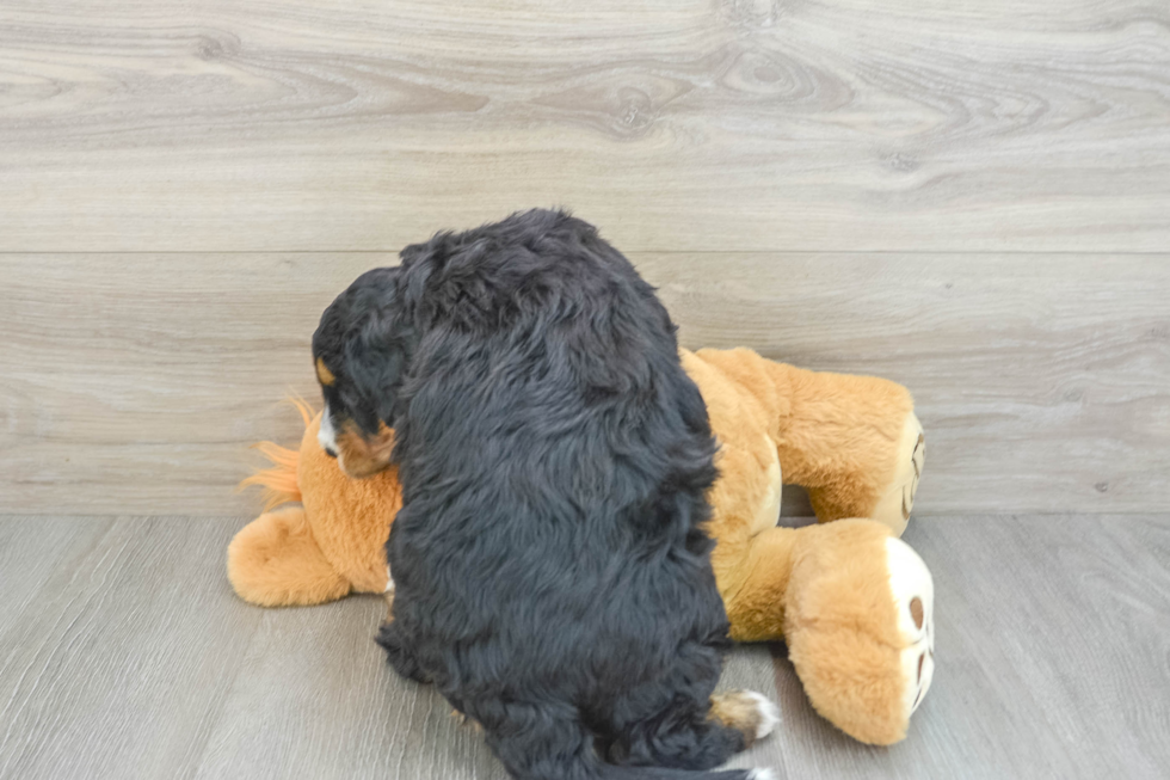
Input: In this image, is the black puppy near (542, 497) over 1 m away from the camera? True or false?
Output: false
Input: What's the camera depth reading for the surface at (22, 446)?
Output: 0.805 m
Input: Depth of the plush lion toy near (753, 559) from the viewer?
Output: 0.655 m
